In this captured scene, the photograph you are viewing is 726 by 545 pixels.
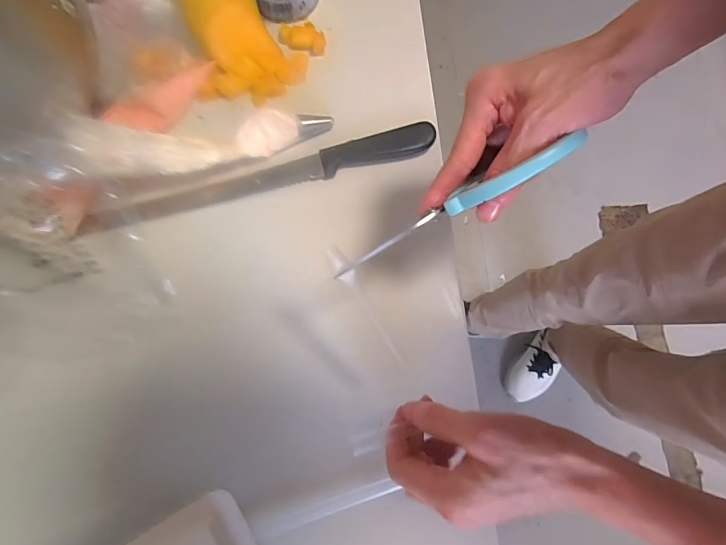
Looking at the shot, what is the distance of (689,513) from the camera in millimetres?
225

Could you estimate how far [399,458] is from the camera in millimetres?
284

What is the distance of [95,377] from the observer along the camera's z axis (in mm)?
386

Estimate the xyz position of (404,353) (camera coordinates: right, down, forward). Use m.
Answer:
(0.039, 0.077, 0.391)

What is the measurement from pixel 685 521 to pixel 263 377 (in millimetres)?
318

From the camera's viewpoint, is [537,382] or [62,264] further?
[537,382]

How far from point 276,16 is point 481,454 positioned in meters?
0.472

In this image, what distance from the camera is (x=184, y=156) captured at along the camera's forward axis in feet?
1.274

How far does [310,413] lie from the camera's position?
1.265 ft

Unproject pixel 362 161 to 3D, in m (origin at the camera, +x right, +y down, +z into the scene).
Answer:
(0.000, -0.114, 0.422)

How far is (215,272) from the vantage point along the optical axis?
39.4 cm

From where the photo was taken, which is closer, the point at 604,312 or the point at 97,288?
the point at 97,288

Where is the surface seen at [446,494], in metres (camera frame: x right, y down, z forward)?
(0.051, 0.135, 0.250)

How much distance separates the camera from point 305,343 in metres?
0.396

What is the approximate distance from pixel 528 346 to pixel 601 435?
1.096 ft

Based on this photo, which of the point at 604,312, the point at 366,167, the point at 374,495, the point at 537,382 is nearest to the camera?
the point at 374,495

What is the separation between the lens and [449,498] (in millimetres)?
249

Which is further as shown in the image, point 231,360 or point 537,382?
point 537,382

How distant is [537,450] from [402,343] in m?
0.166

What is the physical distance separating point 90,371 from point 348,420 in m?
0.247

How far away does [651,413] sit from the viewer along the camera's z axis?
0.585m

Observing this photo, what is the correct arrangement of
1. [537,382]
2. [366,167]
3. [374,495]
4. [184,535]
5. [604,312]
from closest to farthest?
[184,535]
[374,495]
[366,167]
[604,312]
[537,382]

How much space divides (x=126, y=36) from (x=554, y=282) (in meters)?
0.675
